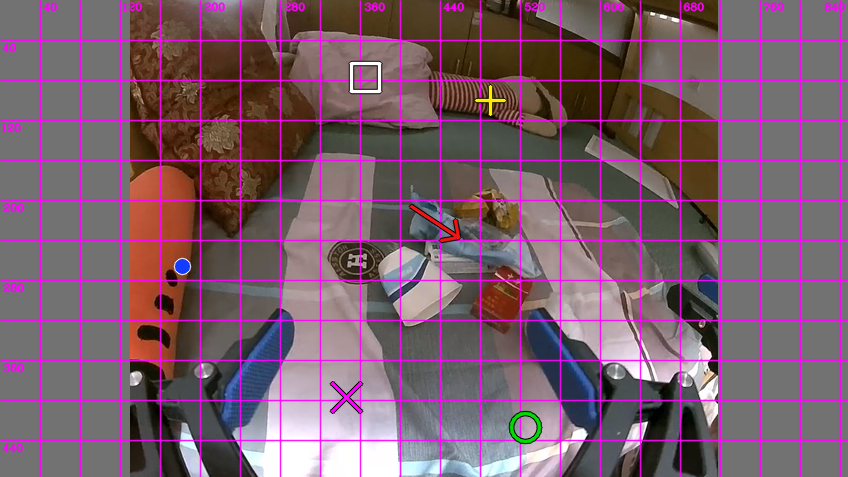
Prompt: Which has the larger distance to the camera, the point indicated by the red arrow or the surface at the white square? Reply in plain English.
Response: The surface at the white square, by depth.

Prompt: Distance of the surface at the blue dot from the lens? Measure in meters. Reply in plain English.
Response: Somewhere near 0.249m.

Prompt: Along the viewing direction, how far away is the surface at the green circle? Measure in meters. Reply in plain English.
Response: I'd say 0.246m.

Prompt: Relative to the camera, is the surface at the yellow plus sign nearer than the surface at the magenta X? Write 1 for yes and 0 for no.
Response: 0

